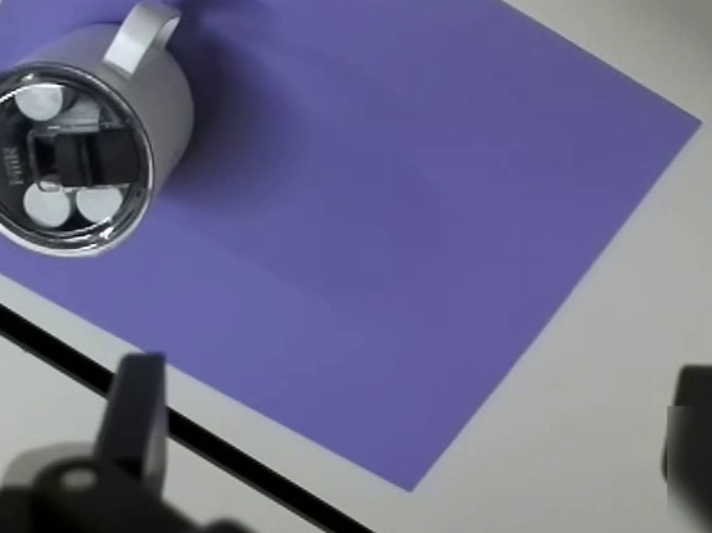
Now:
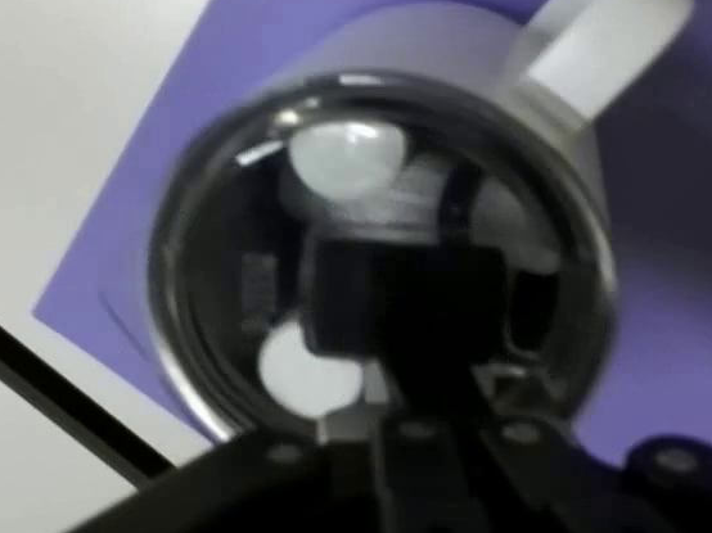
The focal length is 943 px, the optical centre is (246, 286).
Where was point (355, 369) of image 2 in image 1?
[65, 199]
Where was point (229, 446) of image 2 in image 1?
on the gripper
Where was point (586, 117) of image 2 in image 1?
[130, 73]
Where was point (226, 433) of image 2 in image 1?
[9, 232]
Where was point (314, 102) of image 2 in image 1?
[20, 74]
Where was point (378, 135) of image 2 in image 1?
[50, 90]
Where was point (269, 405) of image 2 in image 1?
[28, 219]
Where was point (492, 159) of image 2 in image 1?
[93, 90]
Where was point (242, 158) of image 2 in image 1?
out of view
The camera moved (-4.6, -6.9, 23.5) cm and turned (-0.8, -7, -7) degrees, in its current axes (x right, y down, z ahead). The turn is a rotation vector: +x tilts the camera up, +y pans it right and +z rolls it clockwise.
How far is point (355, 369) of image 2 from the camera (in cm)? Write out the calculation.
Match in image 1: (65, 199)
Lens distortion: small
Corrected for the turn = (65, 199) rotated by (0.8, 7, 7) degrees = (194, 173)
Parallax in y = 173 - 369 = -196 px
Pixels from centre = 173 - 286 = -113 px
Depth = (focal length × move down - pixels from centre × move ahead) / parallax = (943 × (-6.9) - (-113) × 23.5) / (-196) = (-6506.7 - (-2655.5)) / (-196) = -3851.2 / (-196) = 19.6 cm
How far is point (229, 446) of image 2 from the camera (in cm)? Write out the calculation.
Match in image 1: it moves with the camera, so can't triangulate
Estimated depth ≈ 12.3 cm
